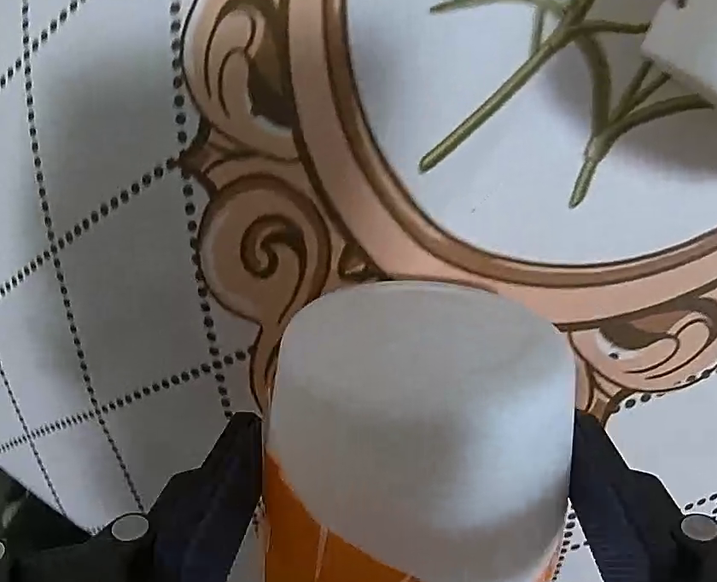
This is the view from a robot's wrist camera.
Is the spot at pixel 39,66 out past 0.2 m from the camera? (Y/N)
N
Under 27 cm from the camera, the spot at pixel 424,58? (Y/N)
Y
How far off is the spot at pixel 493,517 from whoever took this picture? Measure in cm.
8.2 cm
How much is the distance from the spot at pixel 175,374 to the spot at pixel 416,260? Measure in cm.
8.6 cm
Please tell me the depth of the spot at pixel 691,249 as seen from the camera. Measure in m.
0.113 m
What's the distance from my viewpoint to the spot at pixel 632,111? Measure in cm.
10.3 cm
